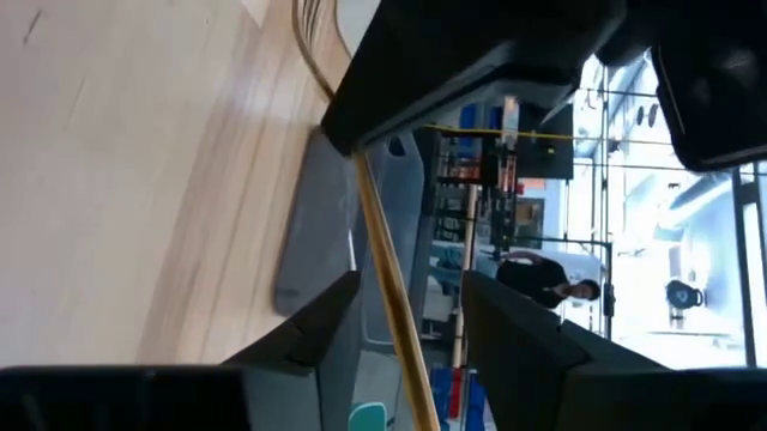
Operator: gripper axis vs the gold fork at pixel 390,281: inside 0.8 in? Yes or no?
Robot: Yes
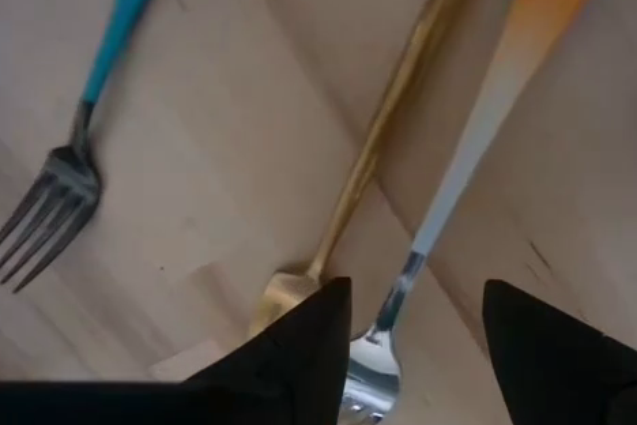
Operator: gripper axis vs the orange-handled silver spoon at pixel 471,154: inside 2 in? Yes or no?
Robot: Yes
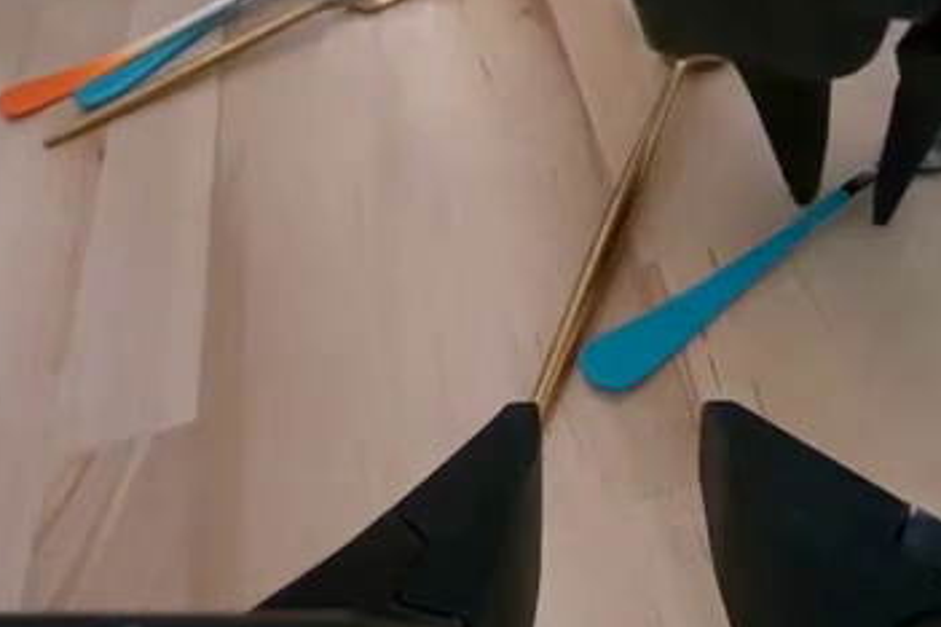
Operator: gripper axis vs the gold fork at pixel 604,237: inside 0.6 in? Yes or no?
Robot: No
